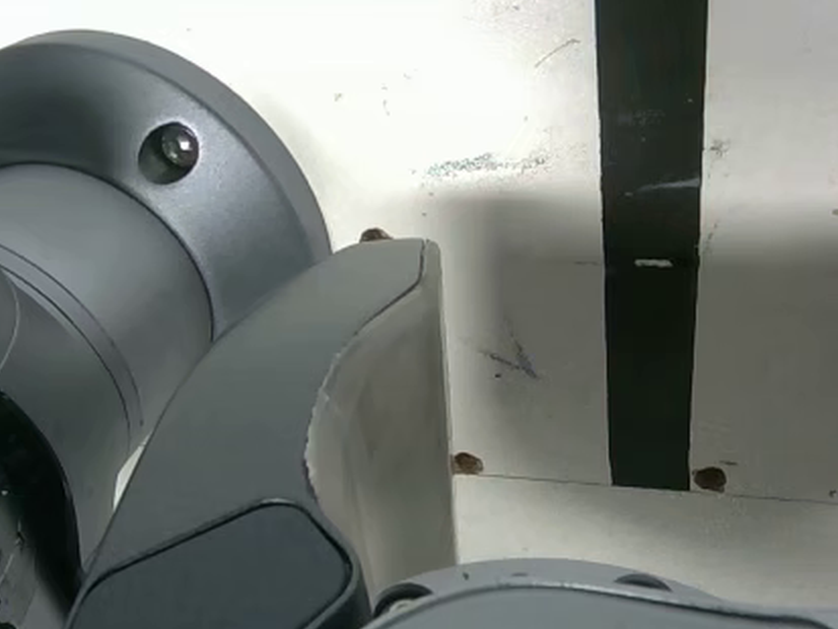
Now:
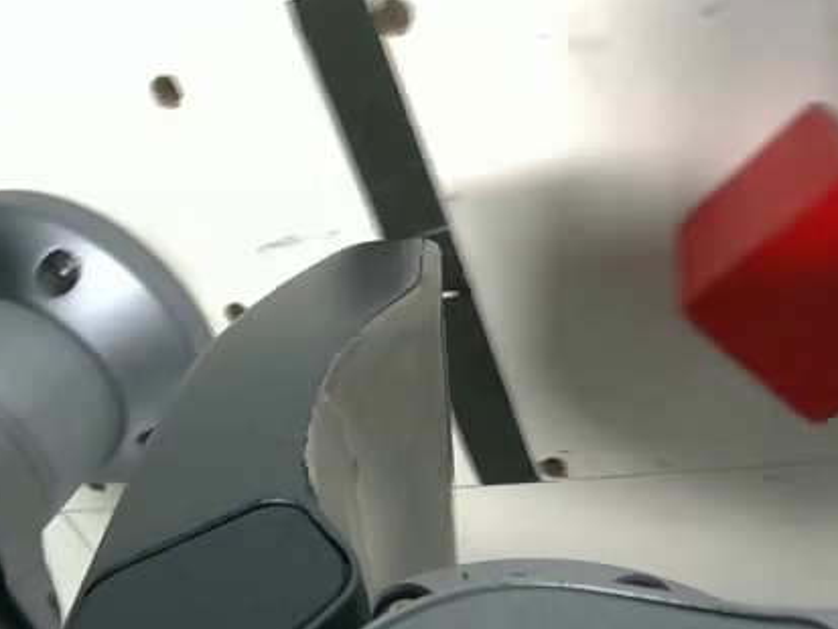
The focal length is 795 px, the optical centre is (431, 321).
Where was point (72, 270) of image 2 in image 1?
[184, 153]
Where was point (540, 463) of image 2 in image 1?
[697, 472]
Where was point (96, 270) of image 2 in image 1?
[214, 159]
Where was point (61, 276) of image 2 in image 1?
[169, 159]
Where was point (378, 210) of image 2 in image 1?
[609, 147]
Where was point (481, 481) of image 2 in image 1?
[614, 482]
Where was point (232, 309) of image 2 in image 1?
[370, 236]
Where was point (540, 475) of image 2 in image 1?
[692, 485]
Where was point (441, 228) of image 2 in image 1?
[691, 182]
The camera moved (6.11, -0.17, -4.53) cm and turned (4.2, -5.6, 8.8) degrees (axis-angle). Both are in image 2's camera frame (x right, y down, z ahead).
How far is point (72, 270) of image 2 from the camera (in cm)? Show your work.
Same point in image 1: (184, 153)
Lens distortion: small
With the camera's turn undone = (184, 153) rotated by (-4.2, 5.6, -8.8) degrees = (252, 249)
Disparity in x = 252 - 72 = 180 px
Pixels from centre = 252 - 431 = -179 px
Depth = (focal length × move right - pixels from centre × move ahead) / disparity = (795 × 6.11 - (-179) × (-4.53)) / 180 = (4857.45 - 810.87) / 180 = 4046.58 / 180 = 22.5 cm
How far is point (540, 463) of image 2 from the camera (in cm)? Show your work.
Same point in image 1: (697, 472)
Lens distortion: small
With the camera's turn undone = (697, 472) rotated by (-4.2, 5.6, -8.8) degrees = (817, 489)
Disparity in x = 817 - 540 = 277 px
Pixels from centre = 817 - 431 = 386 px
Depth = (focal length × move right - pixels from centre × move ahead) / disparity = (795 × 6.11 - 386 × (-4.53)) / 277 = (4857.45 - (-1748.58)) / 277 = 6606.03 / 277 = 23.8 cm
